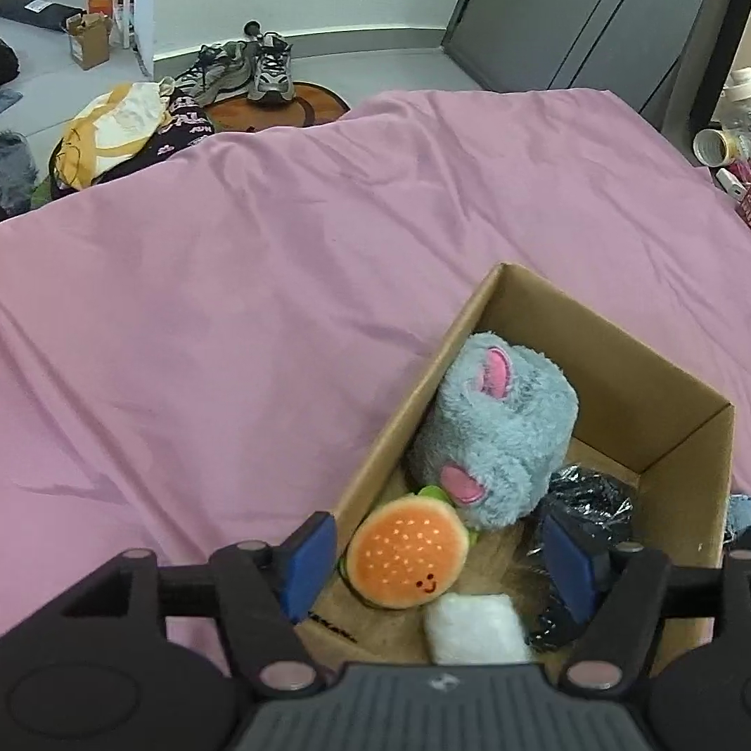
- If you ran np.fliplr on the photo, which side would the grey plush toy appear on, left or right?
a) right
b) left
- b)
- In a top-bottom mirrored copy of this photo, which side shows the grey plush toy, left or right?
a) right
b) left
- a)
- If you spun the picture half a turn, which of the white soft packet at column 473, row 628 or the grey plush toy would sit lower in the frame?
a) the white soft packet
b) the grey plush toy
- b)
